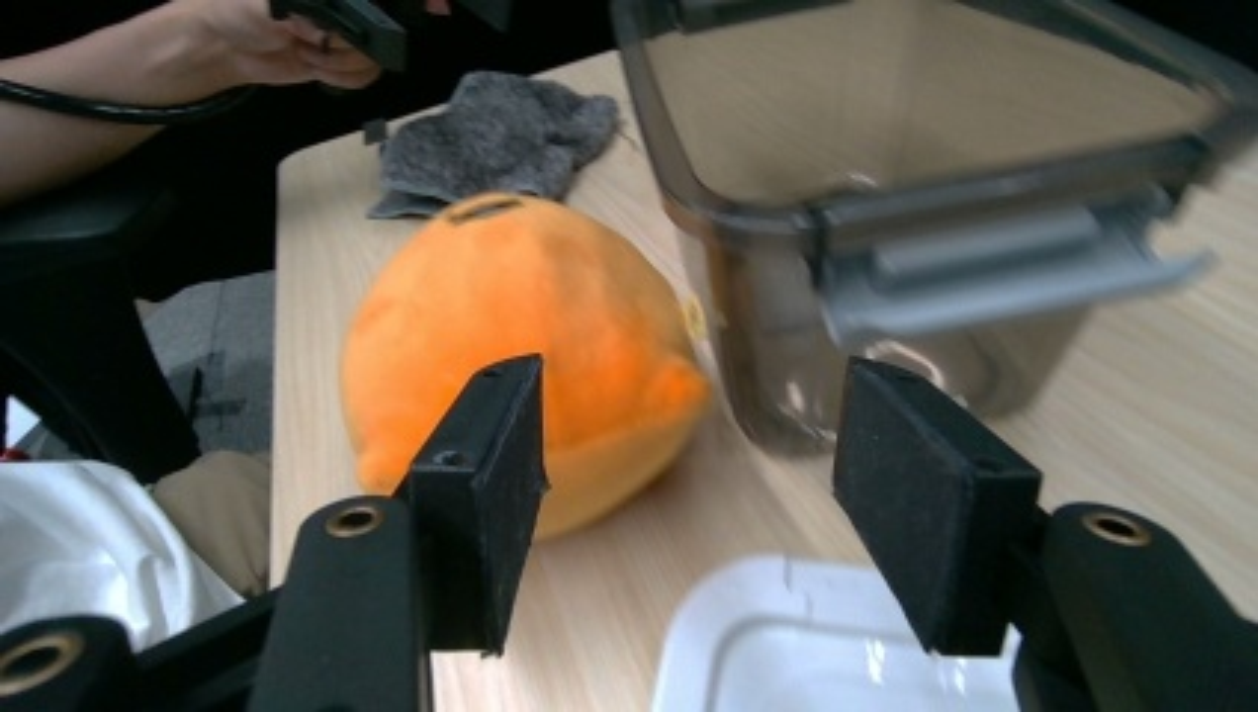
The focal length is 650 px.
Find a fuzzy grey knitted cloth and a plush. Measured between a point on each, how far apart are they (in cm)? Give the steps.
Fuzzy grey knitted cloth: pixel (517, 132), depth ≈ 43.9 cm
Plush: pixel (517, 280), depth ≈ 20.2 cm
Difference in the image plane ≈ 13.5 cm
Depth difference = 43.9 - 20.2 = 23.7 cm
Distance = √(difference in the image plane² + depth difference²) = √(13.5² + 23.7²) = 27.3 cm
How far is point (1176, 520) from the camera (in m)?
0.221
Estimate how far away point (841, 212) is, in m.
0.160
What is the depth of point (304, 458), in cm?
30.7
